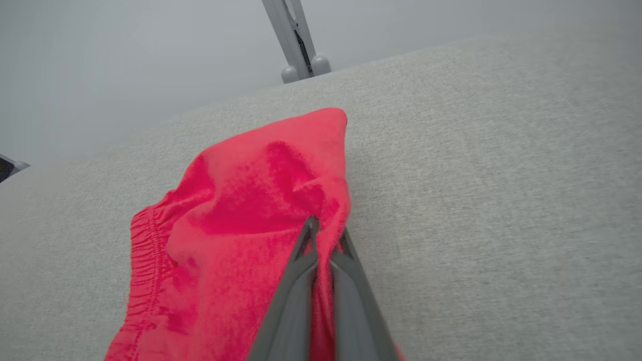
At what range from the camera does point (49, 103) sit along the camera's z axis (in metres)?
0.585

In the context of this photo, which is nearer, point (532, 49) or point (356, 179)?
point (356, 179)

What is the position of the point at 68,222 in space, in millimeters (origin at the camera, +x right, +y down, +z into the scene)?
(-272, 47, 259)

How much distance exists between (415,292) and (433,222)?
44 millimetres

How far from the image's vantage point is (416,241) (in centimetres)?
15.1

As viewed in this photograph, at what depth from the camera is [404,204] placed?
6.55 inches

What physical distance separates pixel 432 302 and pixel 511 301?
0.038 m

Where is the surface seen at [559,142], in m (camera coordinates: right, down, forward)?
(0.163, -0.025, 0.162)

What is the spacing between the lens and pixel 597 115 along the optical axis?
16.6 cm

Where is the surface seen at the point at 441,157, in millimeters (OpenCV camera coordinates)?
(89, -16, 180)

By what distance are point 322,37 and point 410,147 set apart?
42.2cm

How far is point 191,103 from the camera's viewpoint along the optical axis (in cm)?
61.2

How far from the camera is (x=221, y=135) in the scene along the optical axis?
0.881ft

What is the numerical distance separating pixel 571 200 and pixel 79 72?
0.820m

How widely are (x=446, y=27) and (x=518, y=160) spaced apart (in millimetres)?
460

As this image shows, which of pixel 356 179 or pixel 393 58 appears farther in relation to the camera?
pixel 393 58

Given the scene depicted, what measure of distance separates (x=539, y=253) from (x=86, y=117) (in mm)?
906

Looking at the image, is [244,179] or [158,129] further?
[158,129]

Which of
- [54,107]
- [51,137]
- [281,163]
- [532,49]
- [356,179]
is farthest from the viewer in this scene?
[51,137]

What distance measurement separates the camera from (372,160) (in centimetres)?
19.5

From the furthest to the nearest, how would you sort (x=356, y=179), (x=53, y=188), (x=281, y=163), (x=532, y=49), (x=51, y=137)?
(x=51, y=137) > (x=53, y=188) > (x=532, y=49) > (x=356, y=179) > (x=281, y=163)

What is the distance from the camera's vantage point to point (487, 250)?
138 millimetres

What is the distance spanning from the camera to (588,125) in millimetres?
163
